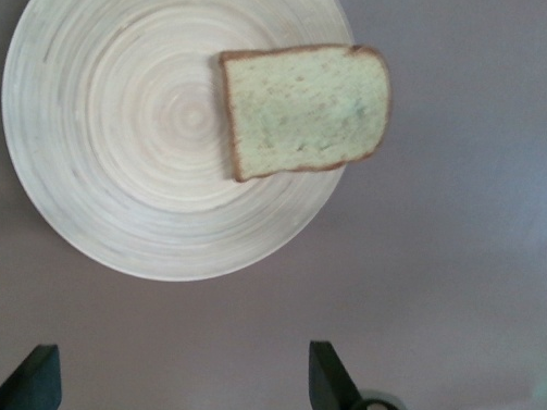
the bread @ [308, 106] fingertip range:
26.3 cm
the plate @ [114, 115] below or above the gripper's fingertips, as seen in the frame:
above
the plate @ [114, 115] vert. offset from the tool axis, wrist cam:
up: 10.9 cm
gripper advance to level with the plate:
20.4 cm
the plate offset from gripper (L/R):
left: 7.4 cm
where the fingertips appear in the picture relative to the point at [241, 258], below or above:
below
